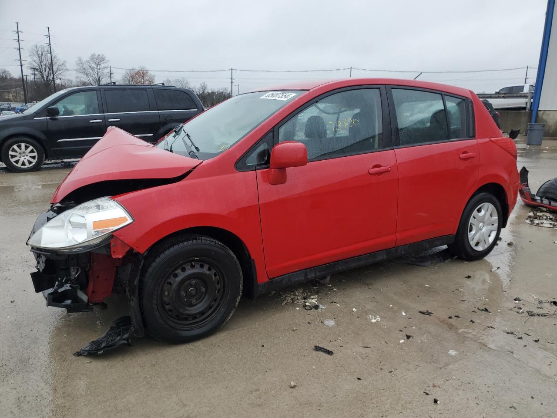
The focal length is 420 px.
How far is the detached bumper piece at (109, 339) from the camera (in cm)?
266.6
